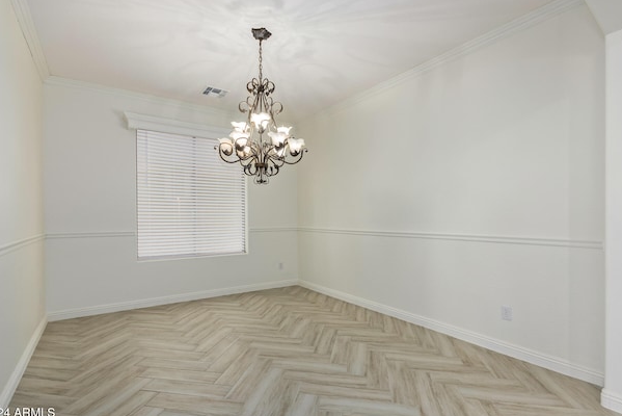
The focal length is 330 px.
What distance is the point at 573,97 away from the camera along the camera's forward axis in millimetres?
2409

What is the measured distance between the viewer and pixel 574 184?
7.85 ft

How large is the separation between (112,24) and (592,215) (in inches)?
155

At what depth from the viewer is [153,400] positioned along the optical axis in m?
2.11

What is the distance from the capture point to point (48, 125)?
3735mm

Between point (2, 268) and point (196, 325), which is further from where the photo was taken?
point (196, 325)

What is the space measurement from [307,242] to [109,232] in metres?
2.71

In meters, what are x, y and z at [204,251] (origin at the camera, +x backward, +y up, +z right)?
(-4.79, -0.62, -1.54)

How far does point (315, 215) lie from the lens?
16.8ft

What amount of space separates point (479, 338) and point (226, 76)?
3.69 meters

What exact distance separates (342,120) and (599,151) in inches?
114

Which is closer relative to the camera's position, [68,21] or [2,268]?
[2,268]

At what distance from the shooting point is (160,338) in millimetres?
3174

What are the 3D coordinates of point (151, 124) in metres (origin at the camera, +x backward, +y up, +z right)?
(-4.29, 1.07, -2.05)

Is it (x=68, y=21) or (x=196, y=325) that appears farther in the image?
(x=196, y=325)

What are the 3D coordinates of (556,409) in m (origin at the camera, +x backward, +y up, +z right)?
(-1.99, -1.22, 1.48)

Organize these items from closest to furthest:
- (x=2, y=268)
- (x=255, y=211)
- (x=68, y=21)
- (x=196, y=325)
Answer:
(x=2, y=268) < (x=68, y=21) < (x=196, y=325) < (x=255, y=211)

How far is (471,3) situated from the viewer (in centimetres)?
250

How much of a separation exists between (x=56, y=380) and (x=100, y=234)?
1.99m

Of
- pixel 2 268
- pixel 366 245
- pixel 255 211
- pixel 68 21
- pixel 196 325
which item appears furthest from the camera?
pixel 255 211

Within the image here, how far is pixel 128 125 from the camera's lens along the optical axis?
4172 millimetres

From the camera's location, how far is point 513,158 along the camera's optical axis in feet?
9.00

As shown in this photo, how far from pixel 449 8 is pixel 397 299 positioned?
2839 millimetres
